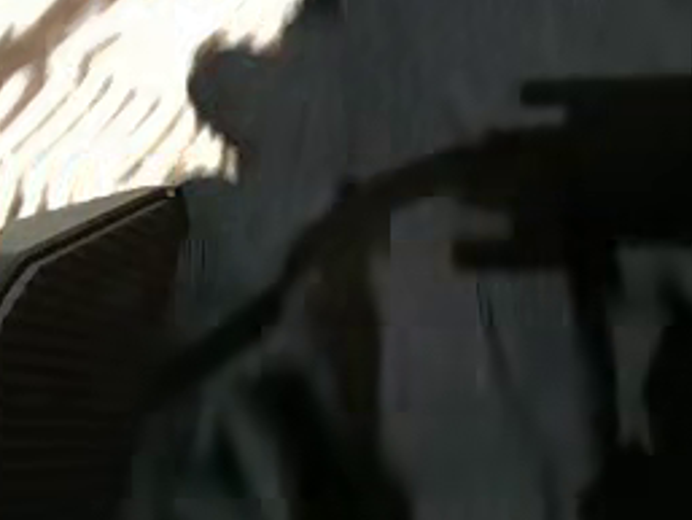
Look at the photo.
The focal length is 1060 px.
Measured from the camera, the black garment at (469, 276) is 16.5 centimeters away.
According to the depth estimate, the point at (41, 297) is 9.3 centimeters from the camera.
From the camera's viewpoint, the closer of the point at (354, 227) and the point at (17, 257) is the point at (17, 257).
